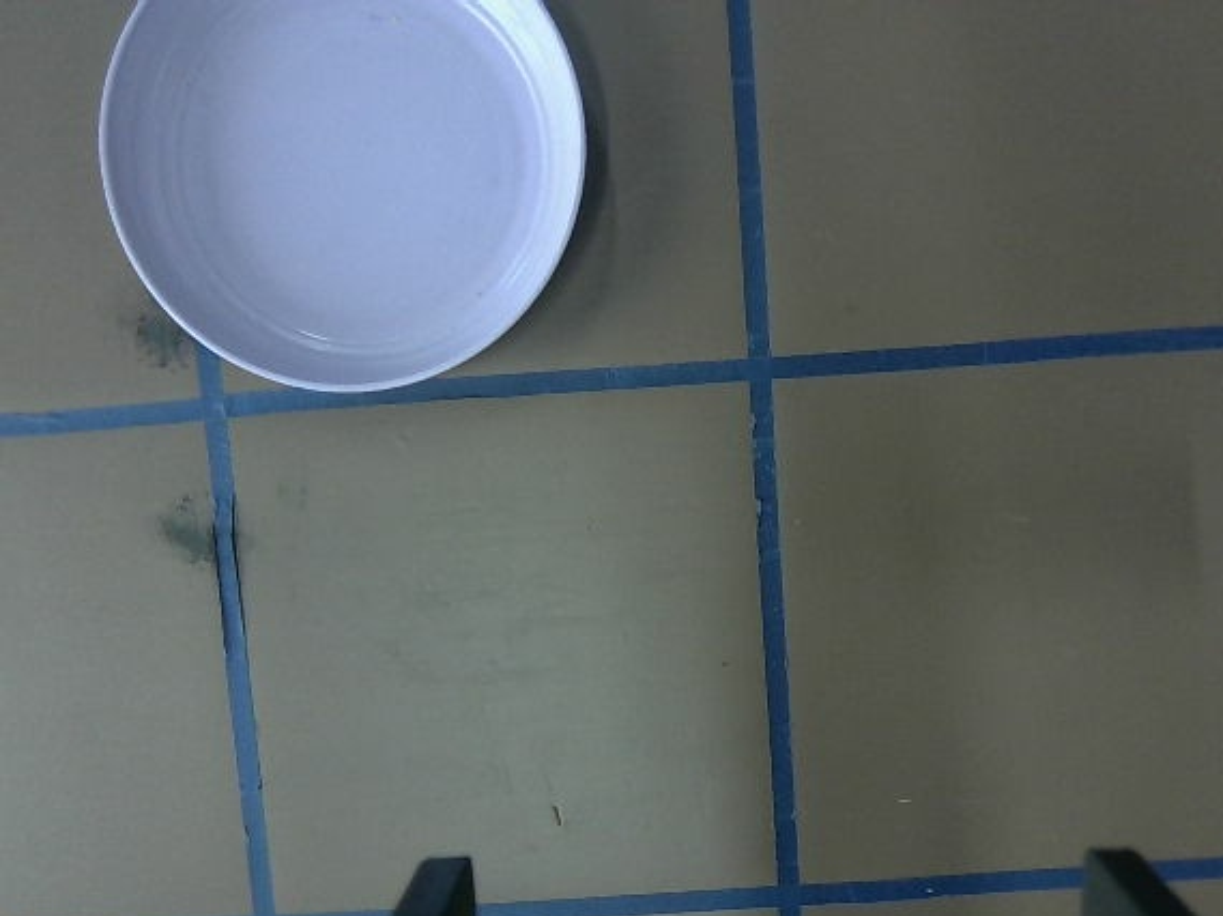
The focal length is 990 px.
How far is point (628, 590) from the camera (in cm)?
44.4
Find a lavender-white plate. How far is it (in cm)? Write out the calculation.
Pixel: (344, 194)
Edges: (106, 196), (581, 196)
Apparent size = 581 - 106 = 475 px
True size ≈ 19.5 cm
Depth = focal length * true size / apparent size = 990 * 19.5 / 475 = 40.6 cm
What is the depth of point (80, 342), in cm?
43.7
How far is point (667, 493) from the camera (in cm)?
44.0
